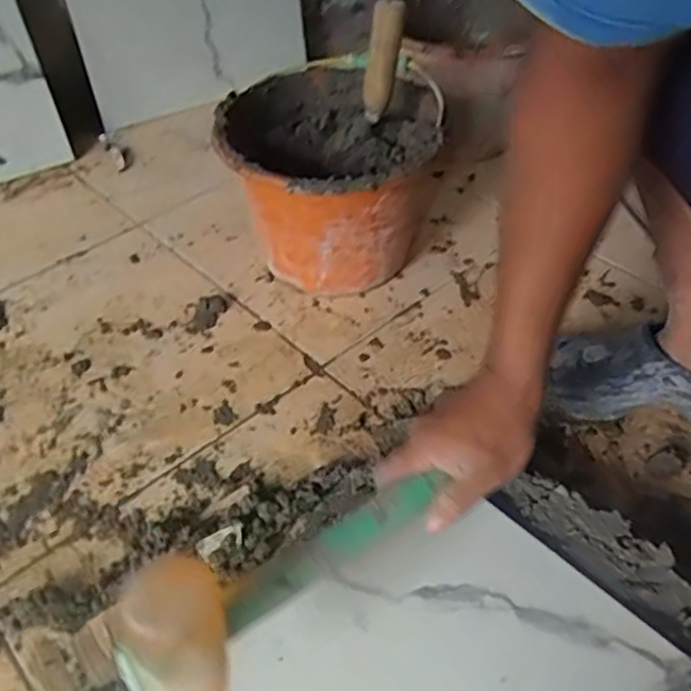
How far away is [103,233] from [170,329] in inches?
9.66

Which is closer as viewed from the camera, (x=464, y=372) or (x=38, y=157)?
(x=464, y=372)

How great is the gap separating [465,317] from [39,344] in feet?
1.69

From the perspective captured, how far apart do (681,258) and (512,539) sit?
0.29m

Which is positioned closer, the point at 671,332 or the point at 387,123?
the point at 671,332

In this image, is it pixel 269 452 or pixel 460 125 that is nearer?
pixel 269 452

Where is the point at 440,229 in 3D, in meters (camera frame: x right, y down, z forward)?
(0.135, -0.165, 1.007)

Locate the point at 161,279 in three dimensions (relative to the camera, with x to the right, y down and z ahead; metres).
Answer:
(-0.244, -0.088, 0.940)

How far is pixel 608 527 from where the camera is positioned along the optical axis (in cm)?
59.0

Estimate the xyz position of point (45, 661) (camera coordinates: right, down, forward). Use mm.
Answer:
(-247, 260, 585)

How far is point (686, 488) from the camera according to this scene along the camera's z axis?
27.25 inches

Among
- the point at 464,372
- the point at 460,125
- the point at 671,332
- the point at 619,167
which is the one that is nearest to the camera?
the point at 619,167

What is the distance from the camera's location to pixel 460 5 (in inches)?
47.15

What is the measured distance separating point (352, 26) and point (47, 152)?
0.67 metres

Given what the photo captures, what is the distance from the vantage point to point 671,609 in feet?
1.77

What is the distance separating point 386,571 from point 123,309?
1.665 ft

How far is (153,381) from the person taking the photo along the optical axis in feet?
2.65

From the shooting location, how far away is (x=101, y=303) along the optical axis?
908 millimetres

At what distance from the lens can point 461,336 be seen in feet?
2.77

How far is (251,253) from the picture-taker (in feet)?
3.19

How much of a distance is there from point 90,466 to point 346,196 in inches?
15.20

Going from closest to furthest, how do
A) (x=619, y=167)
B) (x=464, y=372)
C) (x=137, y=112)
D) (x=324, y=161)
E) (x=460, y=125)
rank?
(x=619, y=167) → (x=464, y=372) → (x=324, y=161) → (x=460, y=125) → (x=137, y=112)

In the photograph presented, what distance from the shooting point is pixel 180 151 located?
118.4cm
